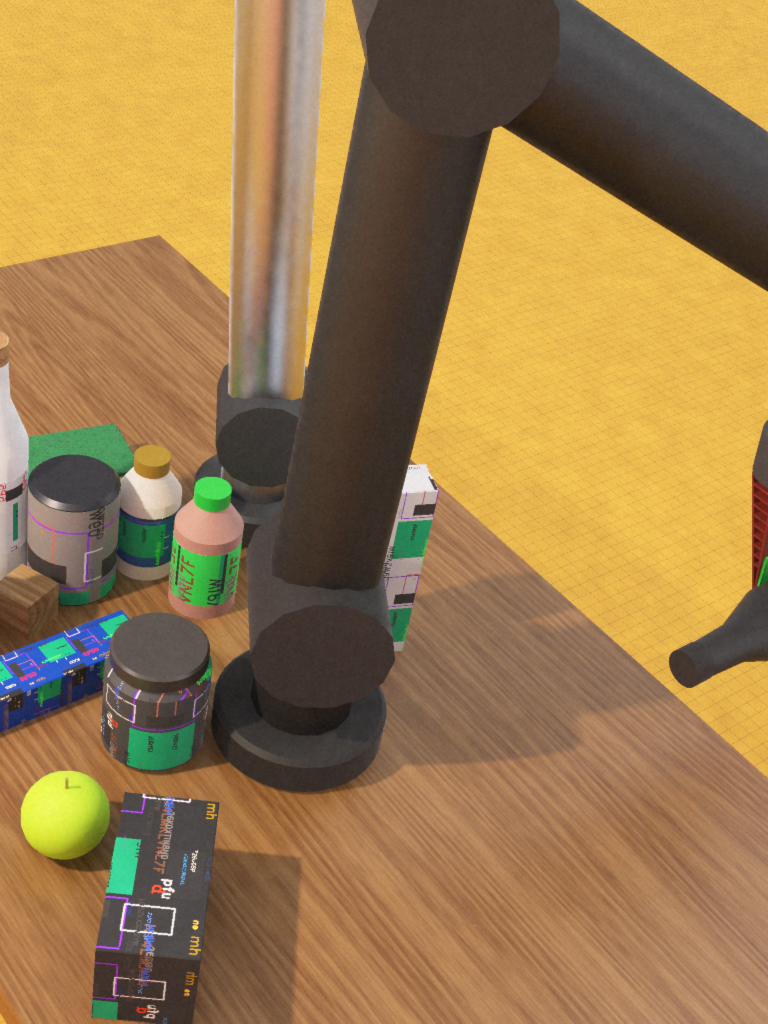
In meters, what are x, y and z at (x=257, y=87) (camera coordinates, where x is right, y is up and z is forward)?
(-0.093, 0.313, 1.074)

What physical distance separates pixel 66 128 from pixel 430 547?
2.571 meters

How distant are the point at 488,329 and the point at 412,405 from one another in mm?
2255

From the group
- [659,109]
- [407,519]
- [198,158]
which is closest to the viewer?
[659,109]

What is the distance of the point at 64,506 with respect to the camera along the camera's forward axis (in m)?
1.156

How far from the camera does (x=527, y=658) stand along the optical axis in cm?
126.4

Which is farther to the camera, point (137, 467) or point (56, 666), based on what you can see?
point (137, 467)

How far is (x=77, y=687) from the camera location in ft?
3.716

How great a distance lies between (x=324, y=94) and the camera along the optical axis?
4008 mm

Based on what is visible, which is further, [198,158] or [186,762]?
[198,158]

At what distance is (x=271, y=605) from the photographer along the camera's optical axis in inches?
40.13

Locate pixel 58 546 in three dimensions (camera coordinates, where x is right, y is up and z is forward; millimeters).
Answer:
(-263, -28, 1179)

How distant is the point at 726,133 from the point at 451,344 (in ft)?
7.368

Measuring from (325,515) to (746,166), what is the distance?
1.136 feet

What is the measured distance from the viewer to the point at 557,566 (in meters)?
2.555

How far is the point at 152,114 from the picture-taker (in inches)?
146.98

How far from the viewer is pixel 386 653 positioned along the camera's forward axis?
103.5cm
